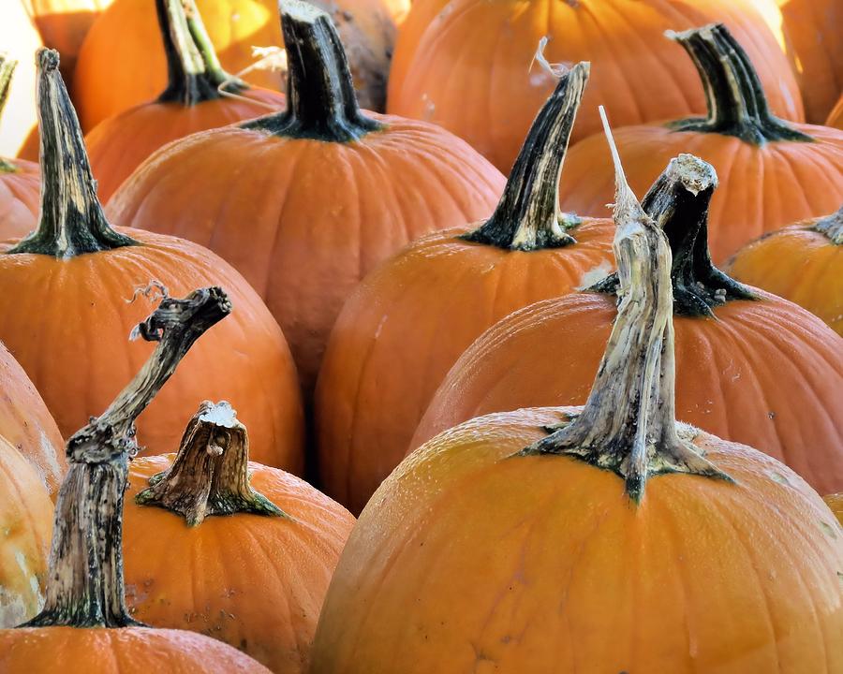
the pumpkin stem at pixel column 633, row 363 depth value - 1.0 m
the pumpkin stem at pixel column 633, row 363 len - 0.2 m
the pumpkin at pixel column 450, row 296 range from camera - 1.6 m
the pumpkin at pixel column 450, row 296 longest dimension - 0.4 m
